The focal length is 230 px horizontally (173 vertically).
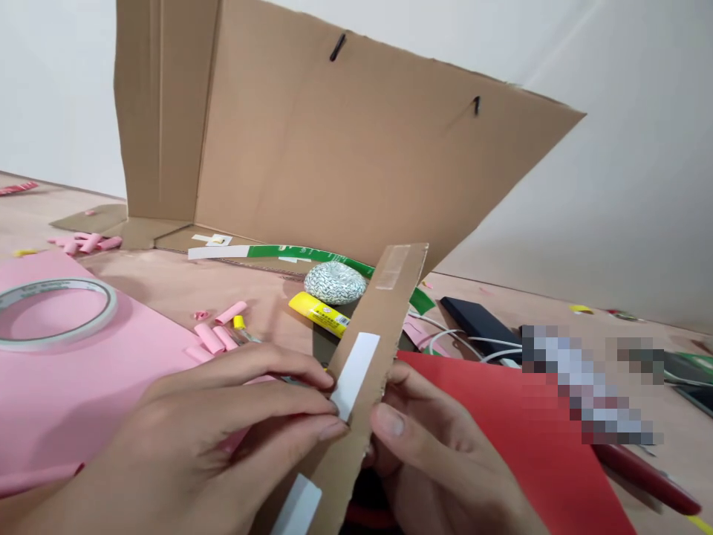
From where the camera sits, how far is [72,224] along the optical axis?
239mm

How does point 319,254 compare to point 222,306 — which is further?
point 319,254

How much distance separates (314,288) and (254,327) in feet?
0.302

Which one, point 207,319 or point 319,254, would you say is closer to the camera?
point 207,319

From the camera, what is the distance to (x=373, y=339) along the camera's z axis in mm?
168

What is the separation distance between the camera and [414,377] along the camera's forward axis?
17.4 cm

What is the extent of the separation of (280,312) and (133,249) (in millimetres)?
229

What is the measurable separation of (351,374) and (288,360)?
4.8 centimetres

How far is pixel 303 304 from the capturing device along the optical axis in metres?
0.276

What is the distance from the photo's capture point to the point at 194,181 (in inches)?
11.64

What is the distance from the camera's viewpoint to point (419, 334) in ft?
1.147

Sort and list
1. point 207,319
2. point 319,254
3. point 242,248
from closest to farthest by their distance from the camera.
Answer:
point 207,319 → point 242,248 → point 319,254

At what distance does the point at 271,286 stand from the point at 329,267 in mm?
87

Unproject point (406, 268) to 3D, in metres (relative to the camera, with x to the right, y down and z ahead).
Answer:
(0.039, 0.001, 0.211)

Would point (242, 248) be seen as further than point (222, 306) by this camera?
Yes

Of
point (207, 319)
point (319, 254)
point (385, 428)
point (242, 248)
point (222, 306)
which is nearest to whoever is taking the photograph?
point (385, 428)

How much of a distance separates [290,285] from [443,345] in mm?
229

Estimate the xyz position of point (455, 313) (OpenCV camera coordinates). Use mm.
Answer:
(142, 93, 403)

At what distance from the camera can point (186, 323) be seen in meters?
0.204

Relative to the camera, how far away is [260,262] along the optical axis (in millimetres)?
323

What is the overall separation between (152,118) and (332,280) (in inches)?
12.90

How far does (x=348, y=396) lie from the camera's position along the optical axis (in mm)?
143

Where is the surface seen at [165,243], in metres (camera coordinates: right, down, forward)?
(-0.269, -0.047, 0.280)
